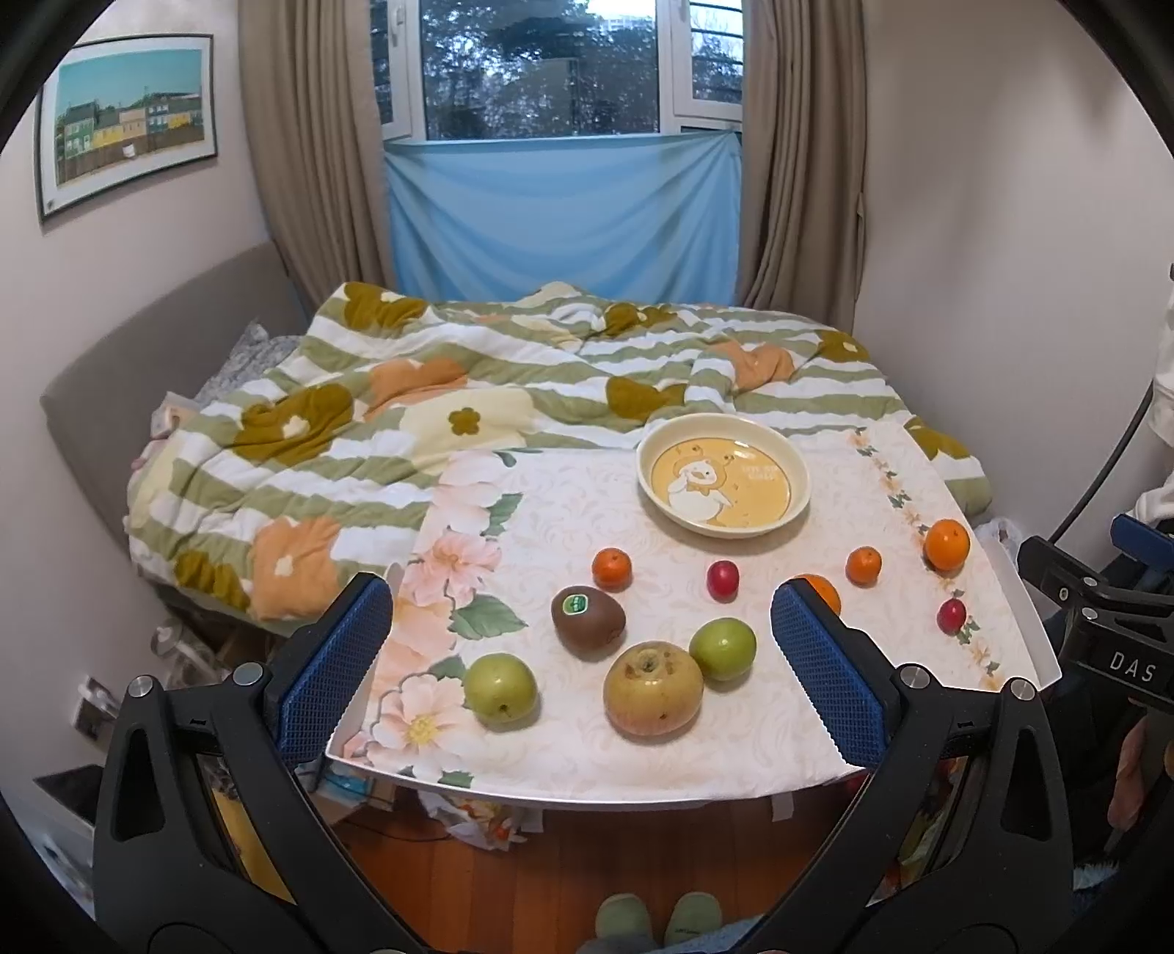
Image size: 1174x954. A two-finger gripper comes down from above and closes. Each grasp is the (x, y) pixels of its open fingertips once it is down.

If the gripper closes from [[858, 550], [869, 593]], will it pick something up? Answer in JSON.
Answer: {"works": true}

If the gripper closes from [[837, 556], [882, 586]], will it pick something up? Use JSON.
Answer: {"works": true}

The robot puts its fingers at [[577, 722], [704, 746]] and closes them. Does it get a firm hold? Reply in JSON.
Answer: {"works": false, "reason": "slips"}

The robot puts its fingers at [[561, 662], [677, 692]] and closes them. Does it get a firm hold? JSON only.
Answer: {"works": false, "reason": "finger_hits_object"}

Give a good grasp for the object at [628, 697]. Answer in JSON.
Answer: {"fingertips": [[593, 679], [712, 704]]}

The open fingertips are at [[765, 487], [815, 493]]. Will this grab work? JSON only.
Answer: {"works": true}

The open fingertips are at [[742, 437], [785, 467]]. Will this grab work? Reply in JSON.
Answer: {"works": false, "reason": "too_narrow"}

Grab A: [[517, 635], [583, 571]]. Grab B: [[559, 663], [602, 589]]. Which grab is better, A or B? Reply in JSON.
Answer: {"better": "B", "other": "slips"}

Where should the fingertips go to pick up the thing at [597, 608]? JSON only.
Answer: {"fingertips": [[540, 616], [637, 629]]}

